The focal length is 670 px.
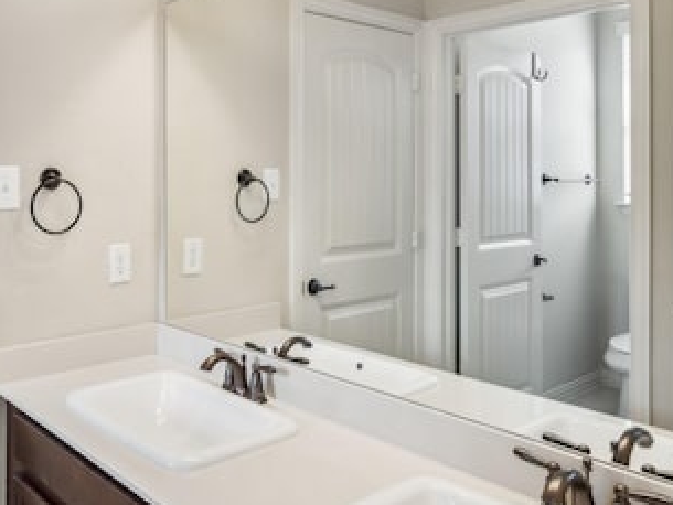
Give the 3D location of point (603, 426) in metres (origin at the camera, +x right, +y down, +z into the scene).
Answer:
(0.43, 0.29, 1.31)

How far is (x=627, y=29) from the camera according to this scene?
1.20m

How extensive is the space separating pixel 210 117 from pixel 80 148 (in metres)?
0.40

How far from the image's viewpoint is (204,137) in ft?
6.43

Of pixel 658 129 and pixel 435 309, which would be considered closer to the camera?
pixel 658 129

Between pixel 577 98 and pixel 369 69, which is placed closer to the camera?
pixel 577 98

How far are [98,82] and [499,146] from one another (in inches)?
44.6

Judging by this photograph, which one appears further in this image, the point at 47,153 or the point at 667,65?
the point at 47,153

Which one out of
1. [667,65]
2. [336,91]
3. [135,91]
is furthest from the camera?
[135,91]

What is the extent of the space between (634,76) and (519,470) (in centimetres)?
70

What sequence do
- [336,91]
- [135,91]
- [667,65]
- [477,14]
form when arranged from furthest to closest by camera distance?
[135,91]
[336,91]
[477,14]
[667,65]

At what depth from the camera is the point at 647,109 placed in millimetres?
1201

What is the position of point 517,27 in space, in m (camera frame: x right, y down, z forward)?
(0.34, -0.44, 1.35)

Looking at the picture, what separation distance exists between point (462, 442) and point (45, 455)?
0.94 metres

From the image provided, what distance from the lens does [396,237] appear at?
160 centimetres

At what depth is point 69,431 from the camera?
1.48 meters

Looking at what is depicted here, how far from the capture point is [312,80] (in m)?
1.69

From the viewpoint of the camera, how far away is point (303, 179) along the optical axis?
1.75 metres

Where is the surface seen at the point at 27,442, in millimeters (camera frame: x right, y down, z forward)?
(-784, 485, 1645)

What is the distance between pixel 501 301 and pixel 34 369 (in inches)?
48.2

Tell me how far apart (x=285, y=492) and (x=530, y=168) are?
2.50ft

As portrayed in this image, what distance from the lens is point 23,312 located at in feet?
5.76

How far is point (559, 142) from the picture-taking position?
133cm
